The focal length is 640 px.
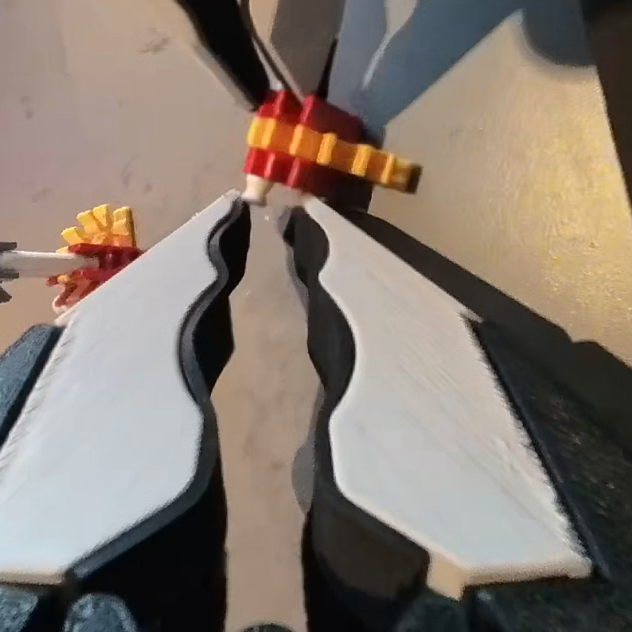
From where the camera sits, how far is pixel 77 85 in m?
0.21

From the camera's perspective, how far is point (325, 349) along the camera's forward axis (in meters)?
0.11

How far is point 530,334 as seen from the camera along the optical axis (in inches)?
5.01

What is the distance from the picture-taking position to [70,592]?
6.3 cm

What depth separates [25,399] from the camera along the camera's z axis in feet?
0.27

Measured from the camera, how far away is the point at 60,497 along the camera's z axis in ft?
0.23
